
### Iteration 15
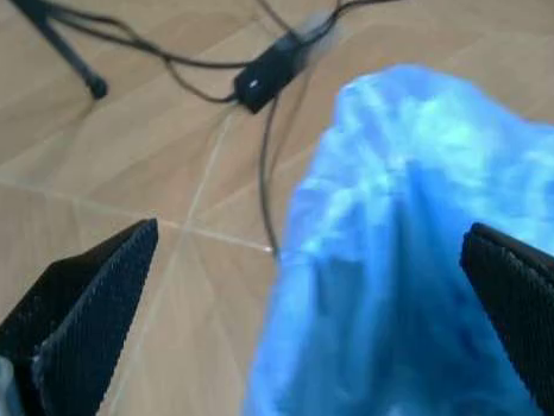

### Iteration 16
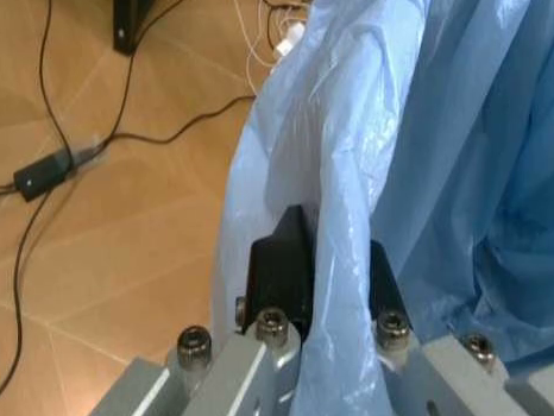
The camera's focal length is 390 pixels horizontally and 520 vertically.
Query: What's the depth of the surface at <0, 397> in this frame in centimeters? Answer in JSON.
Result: {"estimate_cm": 69.8}
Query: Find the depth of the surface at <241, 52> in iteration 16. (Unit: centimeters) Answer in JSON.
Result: {"estimate_cm": 134.5}
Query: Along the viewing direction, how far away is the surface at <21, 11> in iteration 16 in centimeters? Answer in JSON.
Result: {"estimate_cm": 110.6}
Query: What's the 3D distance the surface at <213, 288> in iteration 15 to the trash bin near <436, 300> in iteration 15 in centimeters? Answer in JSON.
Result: {"estimate_cm": 28.9}
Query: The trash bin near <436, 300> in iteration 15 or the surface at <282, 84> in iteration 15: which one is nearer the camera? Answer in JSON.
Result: {"estimate": "trash bin near <436, 300> in iteration 15"}
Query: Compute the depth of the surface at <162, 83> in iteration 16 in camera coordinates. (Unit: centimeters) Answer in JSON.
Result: {"estimate_cm": 115.9}
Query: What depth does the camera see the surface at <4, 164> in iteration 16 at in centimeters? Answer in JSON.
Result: {"estimate_cm": 89.3}
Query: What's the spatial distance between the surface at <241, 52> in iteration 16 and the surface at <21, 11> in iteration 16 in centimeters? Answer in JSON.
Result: {"estimate_cm": 64.7}
